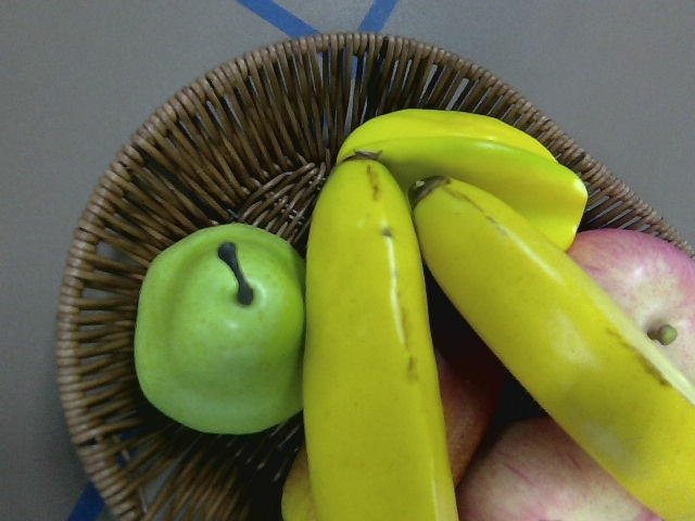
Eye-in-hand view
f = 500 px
Operator: Estimate how far from the lens pixel <491, 22> is. Use centimetres. A rough figure will do. Number only.
Robot: 27
Operator: which is deeper pixel <294, 41> or pixel <353, 383>
Robot: pixel <294, 41>
Operator: Figure out whether pixel <605, 354> or pixel <53, 265> is nearer the camera.
Robot: pixel <605, 354>
Operator: Pixel <294, 41> to pixel <605, 354>, how far? Use centimetres. A rough figure will do. Number only.
Robot: 16
